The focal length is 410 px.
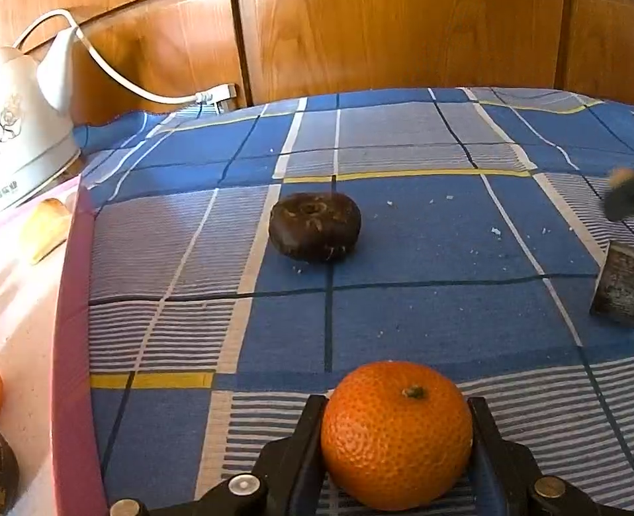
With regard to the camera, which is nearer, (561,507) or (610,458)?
(561,507)

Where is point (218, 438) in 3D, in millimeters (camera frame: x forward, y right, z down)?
(121, -34, 57)

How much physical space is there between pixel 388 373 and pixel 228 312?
0.305 feet

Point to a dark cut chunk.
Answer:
(625, 283)

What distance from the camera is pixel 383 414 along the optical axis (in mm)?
85

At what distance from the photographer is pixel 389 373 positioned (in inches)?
3.77

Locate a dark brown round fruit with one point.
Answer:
(316, 226)

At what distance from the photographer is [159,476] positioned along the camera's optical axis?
11.0 cm

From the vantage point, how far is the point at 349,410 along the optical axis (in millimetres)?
89

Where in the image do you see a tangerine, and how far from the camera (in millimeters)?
(396, 435), 81 millimeters

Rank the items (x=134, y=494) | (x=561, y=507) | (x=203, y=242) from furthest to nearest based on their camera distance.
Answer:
(x=203, y=242) → (x=134, y=494) → (x=561, y=507)

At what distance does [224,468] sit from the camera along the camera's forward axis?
111 millimetres

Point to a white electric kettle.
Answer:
[4,132]

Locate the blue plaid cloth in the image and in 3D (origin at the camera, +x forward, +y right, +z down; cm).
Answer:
(418, 238), at (19.8, 5.0, -1.0)

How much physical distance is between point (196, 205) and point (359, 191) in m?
0.104

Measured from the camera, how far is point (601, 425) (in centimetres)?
10.0

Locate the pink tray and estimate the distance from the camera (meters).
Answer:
(71, 371), 0.125 meters

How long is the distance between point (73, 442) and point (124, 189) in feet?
0.772

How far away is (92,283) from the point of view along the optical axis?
0.659ft

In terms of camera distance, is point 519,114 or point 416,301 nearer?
point 416,301

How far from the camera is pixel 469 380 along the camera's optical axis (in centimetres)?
12.6

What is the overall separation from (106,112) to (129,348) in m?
0.448

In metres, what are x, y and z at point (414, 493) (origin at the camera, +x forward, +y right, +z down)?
(0.079, 0.020, 0.053)
